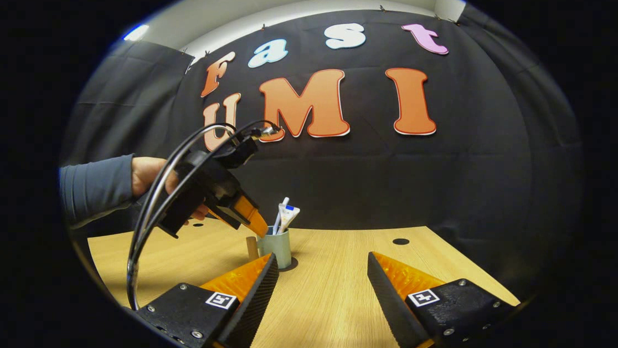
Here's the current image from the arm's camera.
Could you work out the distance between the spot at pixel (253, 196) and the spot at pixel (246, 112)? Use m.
0.378 m
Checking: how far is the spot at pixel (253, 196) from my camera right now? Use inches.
26.7 in
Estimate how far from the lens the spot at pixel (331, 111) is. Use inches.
20.4 in
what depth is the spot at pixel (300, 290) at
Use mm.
241 mm
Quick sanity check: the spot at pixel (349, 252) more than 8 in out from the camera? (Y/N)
Y
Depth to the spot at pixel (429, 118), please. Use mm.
419 mm
